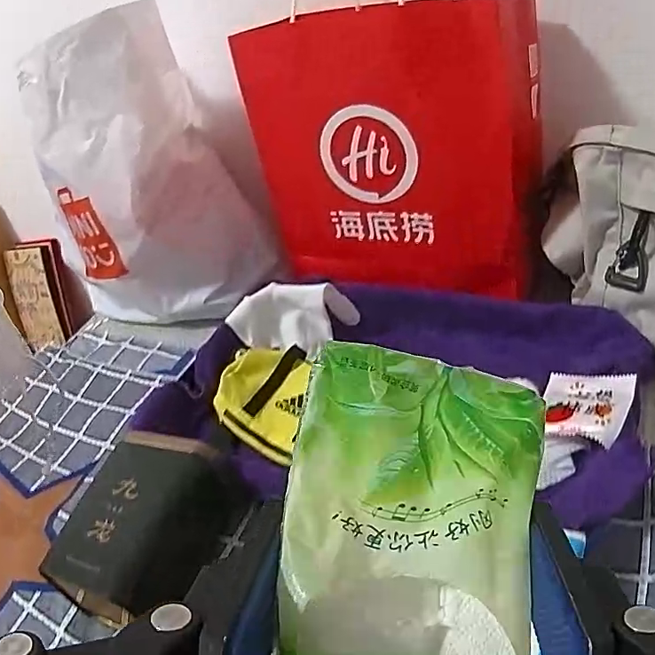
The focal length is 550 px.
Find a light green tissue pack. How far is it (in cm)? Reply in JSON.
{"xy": [404, 565], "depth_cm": 10.0}
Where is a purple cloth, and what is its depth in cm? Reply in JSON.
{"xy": [497, 336], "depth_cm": 44.7}
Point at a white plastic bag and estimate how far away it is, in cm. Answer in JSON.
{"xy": [167, 240], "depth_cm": 45.1}
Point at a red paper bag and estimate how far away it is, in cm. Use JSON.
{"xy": [394, 120], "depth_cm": 38.2}
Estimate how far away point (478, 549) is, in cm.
10.2
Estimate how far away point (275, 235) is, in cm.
53.7
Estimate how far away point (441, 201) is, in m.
0.415
